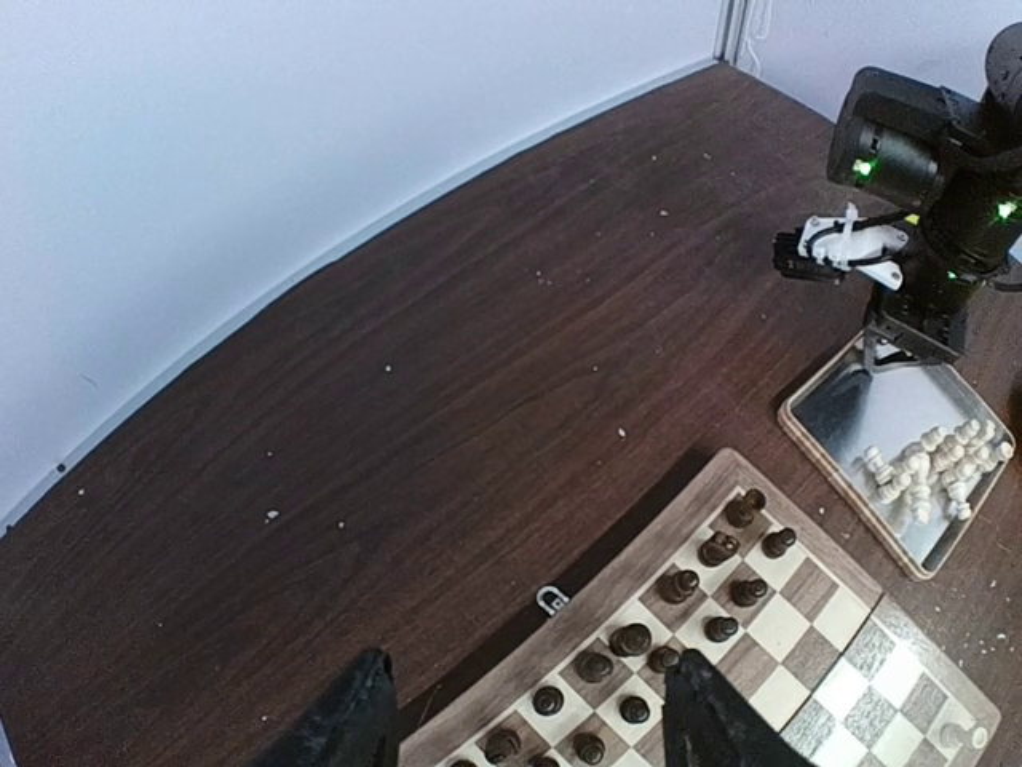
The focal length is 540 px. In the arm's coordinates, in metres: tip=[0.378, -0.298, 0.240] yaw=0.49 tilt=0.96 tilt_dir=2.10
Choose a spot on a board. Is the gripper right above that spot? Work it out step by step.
Board: pixel (824, 655)
Going straight down, the gripper lands at: (549, 685)
Gap right in the picture ≈ 0.162 m
Gap up in the picture ≈ 0.002 m
Picture right, in the arm's axes = (cos(yaw), sin(yaw)) = (cos(0.49), sin(0.49)) = (0.882, 0.471)
Picture up, in the arm's axes = (-sin(yaw), cos(yaw)) = (-0.471, 0.882)
Move = gap right × picture right + gap up × picture up = 0.162 × (0.882, 0.471) + 0.002 × (-0.471, 0.882) = (0.142, 0.078) m
New position = tip + move = (0.378, -0.298) + (0.142, 0.078) = (0.520, -0.220) m
Distance to move = √(0.142² + 0.078²) = 0.162 m
Lined up (within 0.02 m)? 0.162 ≥ 0.02, so no
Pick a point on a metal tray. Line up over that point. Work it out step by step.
Metal tray: pixel (847, 411)
Going straight down, the gripper lands at: (549, 685)
Gap right in the picture ≈ 0.227 m
Gap up in the picture ≈ 0.176 m
Picture right, in the arm's axes = (cos(yaw), sin(yaw)) = (cos(0.49), sin(0.49)) = (0.882, 0.471)
Picture up, in the arm's axes = (-sin(yaw), cos(yaw)) = (-0.471, 0.882)
Move = gap right × picture right + gap up × picture up = 0.227 × (0.882, 0.471) + 0.176 × (-0.471, 0.882) = (0.117, 0.262) m
New position = tip + move = (0.378, -0.298) + (0.117, 0.262) = (0.495, -0.036) m
Distance to move = √(0.117² + 0.262²) = 0.287 m
Lined up before moving (within 0.02 m)? 0.287 ≥ 0.02, so no
